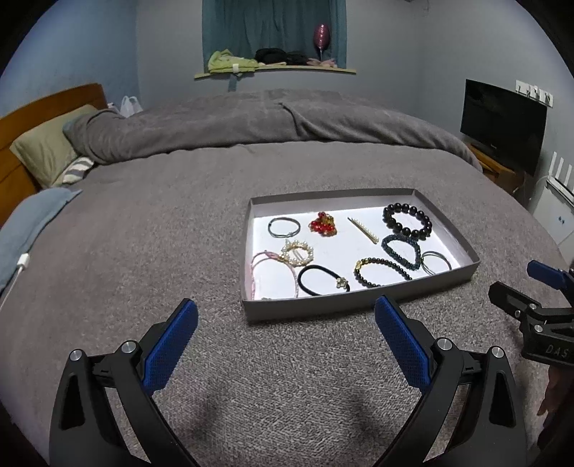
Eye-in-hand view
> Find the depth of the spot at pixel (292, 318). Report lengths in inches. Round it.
8 in
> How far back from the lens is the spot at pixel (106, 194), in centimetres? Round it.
47 cm
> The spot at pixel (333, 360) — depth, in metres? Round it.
0.17 m
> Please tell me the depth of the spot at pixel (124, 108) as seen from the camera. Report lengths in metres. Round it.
1.33 m
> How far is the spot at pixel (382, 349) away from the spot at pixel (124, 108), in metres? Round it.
2.31 m
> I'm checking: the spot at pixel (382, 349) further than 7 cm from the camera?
yes
